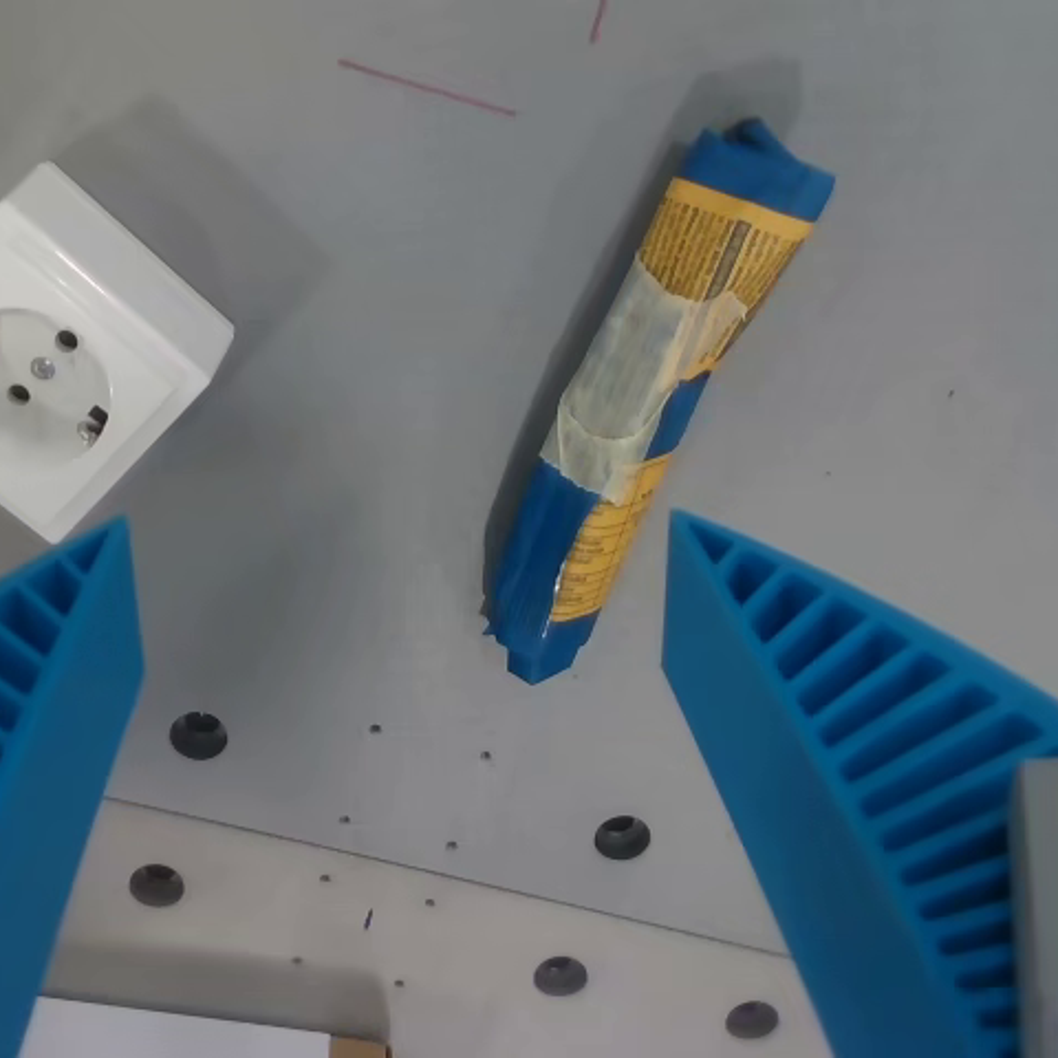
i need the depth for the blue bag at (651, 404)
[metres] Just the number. 0.329
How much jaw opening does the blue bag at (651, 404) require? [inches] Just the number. 1.3
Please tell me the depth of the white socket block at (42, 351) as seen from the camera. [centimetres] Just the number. 32.2
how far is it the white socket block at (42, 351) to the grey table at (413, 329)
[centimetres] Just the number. 9.6
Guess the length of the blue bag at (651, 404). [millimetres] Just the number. 145
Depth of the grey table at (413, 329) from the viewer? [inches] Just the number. 14.0
